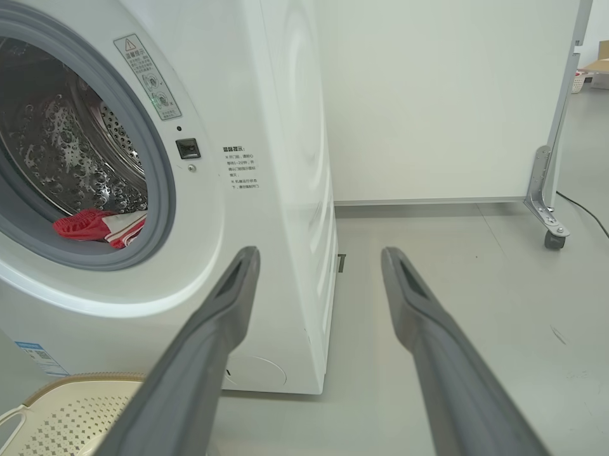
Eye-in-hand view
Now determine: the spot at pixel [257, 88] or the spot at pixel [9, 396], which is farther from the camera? the spot at pixel [9, 396]
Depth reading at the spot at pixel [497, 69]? 744 millimetres
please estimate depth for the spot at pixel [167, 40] 270 millimetres
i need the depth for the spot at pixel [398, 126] 845 millimetres
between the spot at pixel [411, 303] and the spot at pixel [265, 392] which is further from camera the spot at pixel [265, 392]
